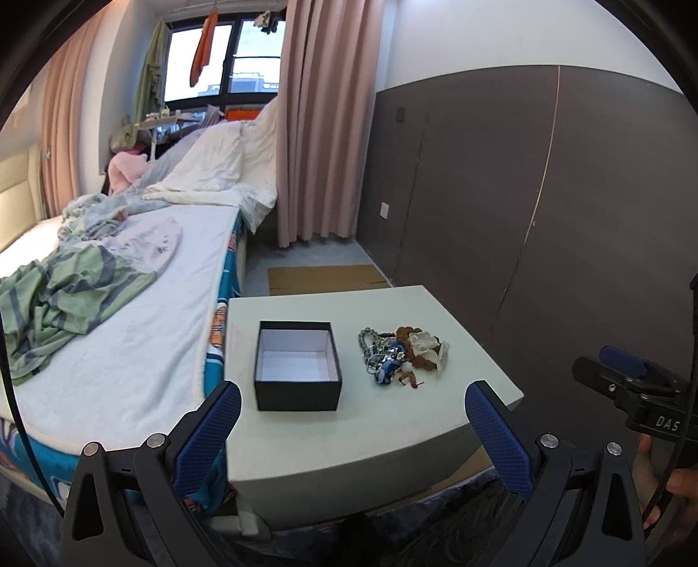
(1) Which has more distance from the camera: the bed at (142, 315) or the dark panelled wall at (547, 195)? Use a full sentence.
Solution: Looking at the dark panelled wall at (547, 195) and the bed at (142, 315), the one further back is the dark panelled wall.
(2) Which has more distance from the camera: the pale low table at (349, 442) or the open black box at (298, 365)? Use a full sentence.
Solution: Looking at the open black box at (298, 365) and the pale low table at (349, 442), the one further back is the open black box.
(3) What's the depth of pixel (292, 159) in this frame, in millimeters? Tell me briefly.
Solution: Measured from the camera, pixel (292, 159) is 1554 millimeters away.
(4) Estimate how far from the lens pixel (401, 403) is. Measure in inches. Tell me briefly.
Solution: Pixel (401, 403) appears at a camera distance of 13.5 inches.
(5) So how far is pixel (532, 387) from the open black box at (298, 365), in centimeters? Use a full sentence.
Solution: Going straight from pixel (532, 387) to the open black box at (298, 365) covers 73.3 centimeters.
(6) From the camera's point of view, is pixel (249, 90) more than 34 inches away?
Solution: yes
